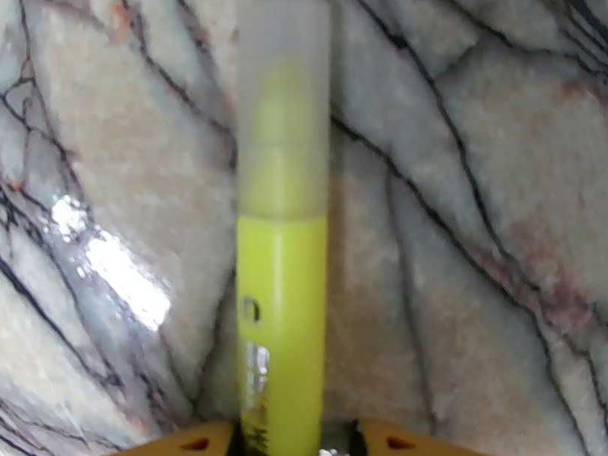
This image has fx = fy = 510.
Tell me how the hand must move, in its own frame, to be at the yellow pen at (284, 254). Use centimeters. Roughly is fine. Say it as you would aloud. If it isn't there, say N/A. Zero centimetres to the left, then three centimetres up, then zero centimetres forward.
